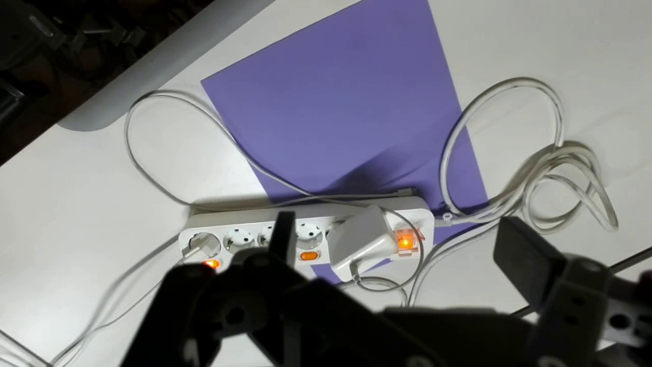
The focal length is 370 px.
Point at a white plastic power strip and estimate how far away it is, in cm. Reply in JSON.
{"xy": [305, 216], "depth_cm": 45.4}
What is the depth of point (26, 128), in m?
0.436
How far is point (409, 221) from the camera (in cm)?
45.6
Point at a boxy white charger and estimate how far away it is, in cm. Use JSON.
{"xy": [361, 235], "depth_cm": 40.4}
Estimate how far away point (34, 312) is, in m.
0.539
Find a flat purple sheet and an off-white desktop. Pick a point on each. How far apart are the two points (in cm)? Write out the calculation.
Flat purple sheet: pixel (352, 101), depth ≈ 43.4 cm
Off-white desktop: pixel (76, 204), depth ≈ 47.1 cm
Offset across the image ≈ 36.5 cm
Depth offset = 47.1 - 43.4 = 3.7 cm
Distance = √(offset across the image² + depth offset²) = √(36.5² + 3.7²) = 36.7 cm
